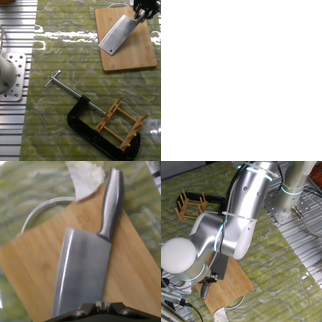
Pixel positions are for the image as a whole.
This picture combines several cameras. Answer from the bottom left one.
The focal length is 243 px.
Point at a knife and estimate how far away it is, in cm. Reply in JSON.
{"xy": [84, 268], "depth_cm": 41.3}
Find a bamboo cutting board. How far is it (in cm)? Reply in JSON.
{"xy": [135, 273], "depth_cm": 41.9}
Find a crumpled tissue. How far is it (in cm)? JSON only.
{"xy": [79, 168], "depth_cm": 42.2}
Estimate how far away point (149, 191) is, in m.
0.435
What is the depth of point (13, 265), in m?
0.427
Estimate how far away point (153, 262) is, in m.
0.419
